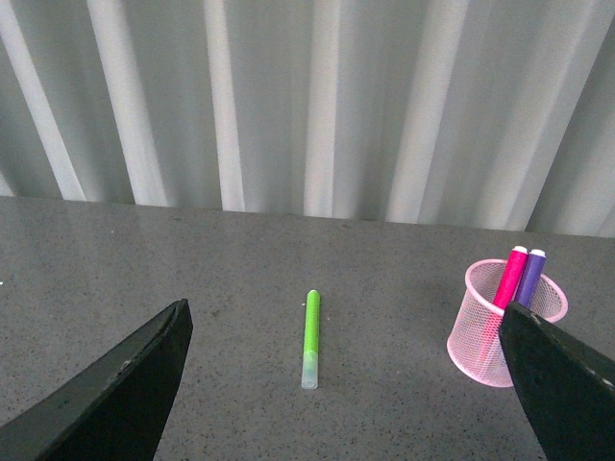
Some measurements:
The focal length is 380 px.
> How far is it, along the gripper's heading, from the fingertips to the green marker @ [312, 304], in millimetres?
283 millimetres
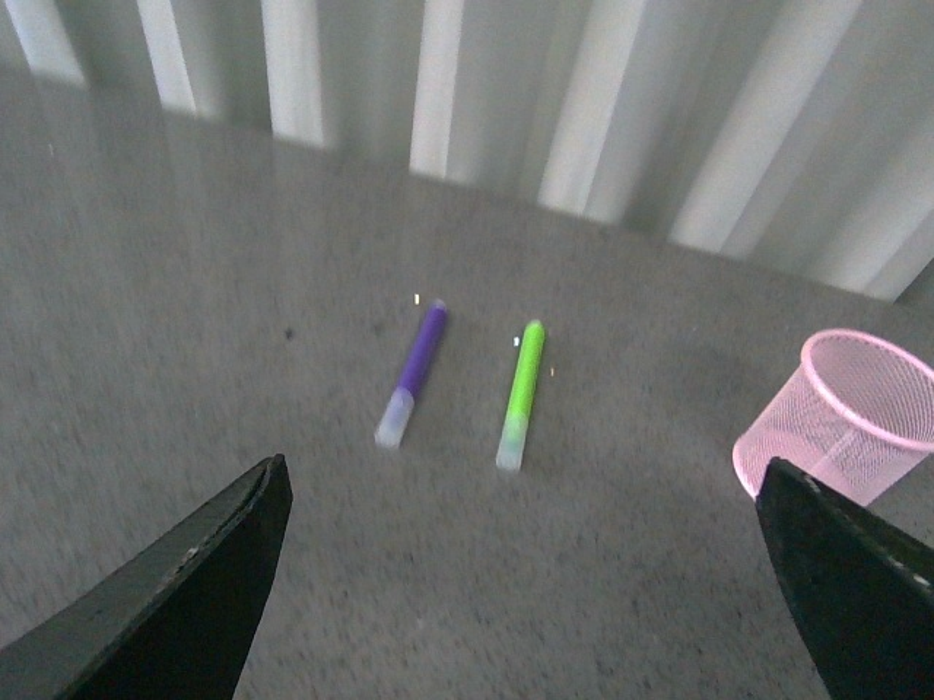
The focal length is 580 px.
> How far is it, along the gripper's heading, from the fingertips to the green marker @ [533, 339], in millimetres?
312 millimetres
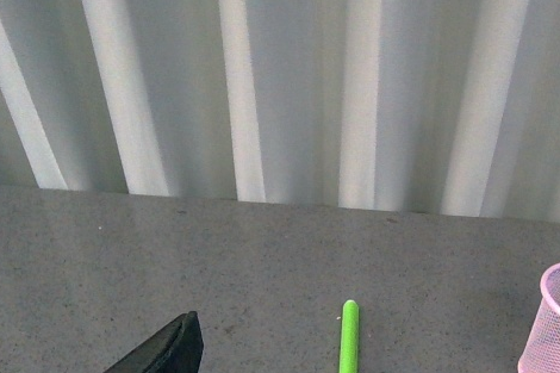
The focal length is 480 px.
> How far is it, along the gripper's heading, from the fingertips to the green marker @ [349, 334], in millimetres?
260 millimetres
